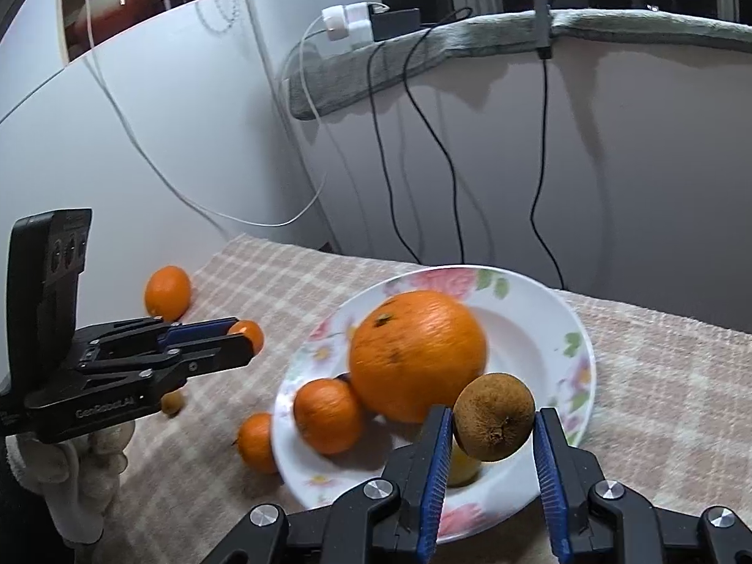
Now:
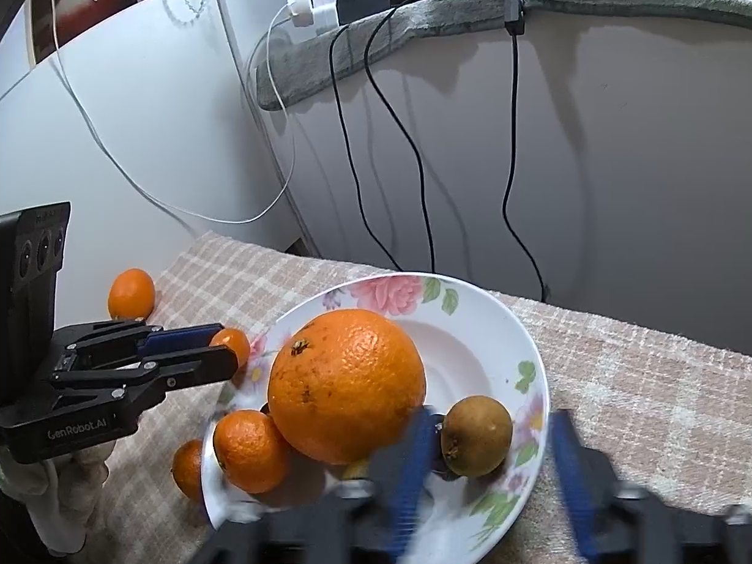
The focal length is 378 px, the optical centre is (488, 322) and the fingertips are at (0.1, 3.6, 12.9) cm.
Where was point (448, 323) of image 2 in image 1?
[499, 306]
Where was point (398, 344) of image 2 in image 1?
[469, 317]
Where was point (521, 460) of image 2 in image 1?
[575, 406]
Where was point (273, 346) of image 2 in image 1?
[338, 328]
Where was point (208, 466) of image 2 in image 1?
[279, 432]
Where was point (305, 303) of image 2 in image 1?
[363, 293]
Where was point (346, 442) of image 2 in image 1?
[428, 398]
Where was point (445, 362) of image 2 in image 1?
[497, 338]
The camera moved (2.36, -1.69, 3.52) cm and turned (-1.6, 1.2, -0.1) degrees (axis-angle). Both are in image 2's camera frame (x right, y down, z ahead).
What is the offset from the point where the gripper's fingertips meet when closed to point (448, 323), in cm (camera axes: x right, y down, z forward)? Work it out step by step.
Match in image 1: (499, 306)
Lens distortion: small
Corrected for the turn = (499, 306) rotated by (1.6, -1.2, 0.1) degrees = (491, 295)
Parallax in x = 491 - 448 = 43 px
Pixels from centre = 491 - 488 = 3 px
Depth = (focal length * move right - pixels from centre * move ahead) / parallax = (378 * 2.36 - 3 * 3.52) / 43 = (892.08 - 10.56) / 43 = 881.52 / 43 = 20.5 cm
Right of the camera = (x - centre x) * depth / focal length = (448 - 488) * 20.5 / 378 = -2.2 cm
Down from the camera = (y - centre y) * depth / focal length = (323 - 322) * 20.5 / 378 = 0.1 cm
Offset = (right, down, depth) - fingertips = (-2.2, 0.1, 20.5) - (0.1, 3.6, 12.9) = (-2.3, -3.5, 7.6) cm
Between the fingers? no
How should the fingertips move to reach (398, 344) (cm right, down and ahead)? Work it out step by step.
Match in image 1: (469, 317)
Lens distortion: small
Corrected for the turn = (469, 317) rotated by (1.6, -1.2, 0.1) degrees = (461, 306)
Parallax in x = 461 - 398 = 63 px
Pixels from centre = 461 - 488 = -27 px
Depth = (focal length * move right - pixels from centre * move ahead) / parallax = (378 * 2.36 - (-27) * 3.52) / 63 = (892.08 - (-95.04)) / 63 = 987.12 / 63 = 15.7 cm
Right of the camera ~ -3.9 cm
Down from the camera ~ 0.9 cm
Offset = (right, down, depth) - fingertips = (-3.9, 0.9, 15.7) - (0.1, 3.6, 12.9) = (-4.0, -2.7, 2.8) cm
Between the fingers? no
